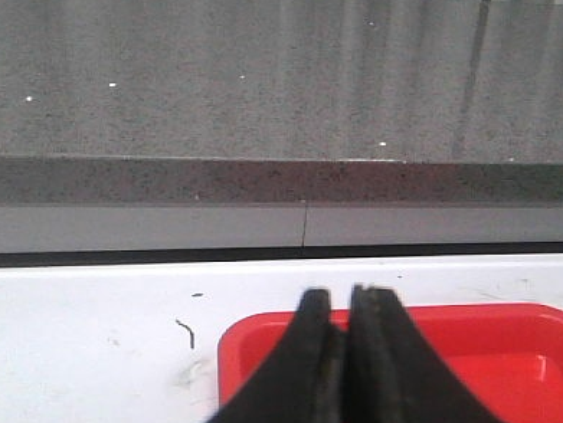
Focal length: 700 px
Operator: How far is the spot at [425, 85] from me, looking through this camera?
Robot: Approx. 735mm.
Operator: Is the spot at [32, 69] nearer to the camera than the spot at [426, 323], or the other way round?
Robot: The spot at [426, 323].
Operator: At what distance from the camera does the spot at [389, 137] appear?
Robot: Approx. 607mm.
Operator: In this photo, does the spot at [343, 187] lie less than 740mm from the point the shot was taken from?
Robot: Yes.
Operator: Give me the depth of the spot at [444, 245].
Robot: Approx. 629mm.
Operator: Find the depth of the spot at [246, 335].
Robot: Approx. 467mm.
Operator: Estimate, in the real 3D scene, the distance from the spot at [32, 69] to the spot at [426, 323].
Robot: Approx. 443mm.
